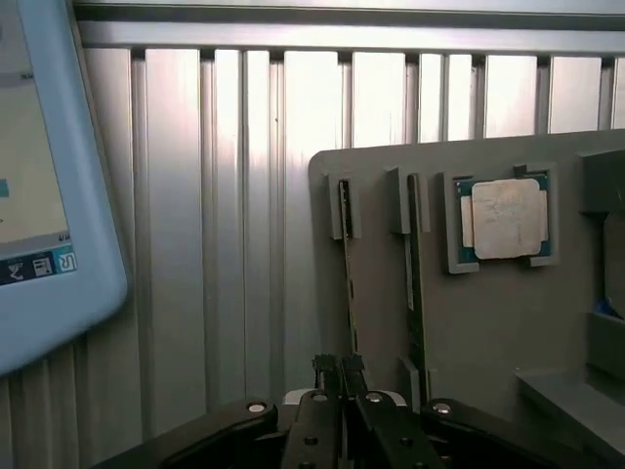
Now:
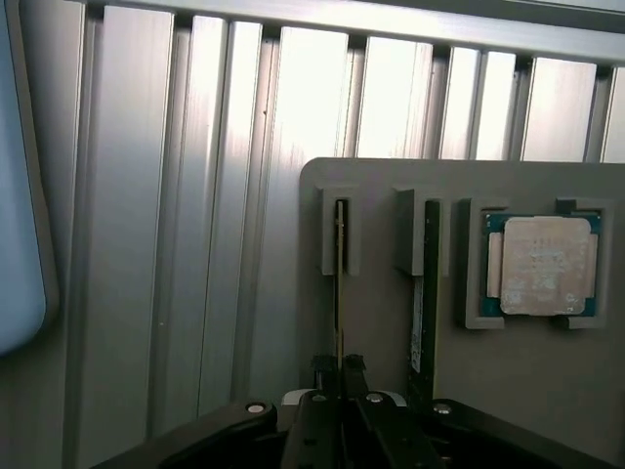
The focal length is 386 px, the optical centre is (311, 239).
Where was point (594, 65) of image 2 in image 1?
[535, 57]
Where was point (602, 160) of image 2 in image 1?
[548, 132]
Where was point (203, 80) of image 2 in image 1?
[226, 99]
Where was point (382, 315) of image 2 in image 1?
[384, 270]
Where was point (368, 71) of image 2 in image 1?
[356, 80]
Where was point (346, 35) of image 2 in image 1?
[335, 53]
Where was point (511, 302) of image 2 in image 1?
[483, 249]
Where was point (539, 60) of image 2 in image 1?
[490, 57]
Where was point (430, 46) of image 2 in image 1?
[402, 55]
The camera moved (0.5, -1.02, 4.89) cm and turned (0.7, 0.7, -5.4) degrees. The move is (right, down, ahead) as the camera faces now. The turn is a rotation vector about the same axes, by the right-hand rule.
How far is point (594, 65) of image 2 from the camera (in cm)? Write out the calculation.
Same point in image 1: (535, 57)
Lens distortion: small
Corrected for the turn = (535, 57) rotated by (-0.7, -0.7, 5.4) degrees = (543, 85)
Parallax in x = 543 − 594 = -51 px
Pixels from centre = 543 − 311 = 232 px
Depth = (focal length × move right − pixels from centre × move ahead) / parallax = (386 × 0.5 − 232 × 4.89) / (-51) = (193 − 1134.48) / (-51) = -941.48 / (-51) = 18.5 cm
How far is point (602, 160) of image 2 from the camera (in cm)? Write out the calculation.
Same point in image 1: (548, 132)
Lens distortion: small
Corrected for the turn = (548, 132) rotated by (-0.7, -0.7, 5.4) degrees = (550, 160)
Parallax in x = 550 − 602 = -52 px
Pixels from centre = 550 − 311 = 239 px
Depth = (focal length × move right − pixels from centre × move ahead) / parallax = (386 × 0.5 − 239 × 4.89) / (-52) = (193 − 1168.71) / (-52) = -975.71 / (-52) = 18.8 cm
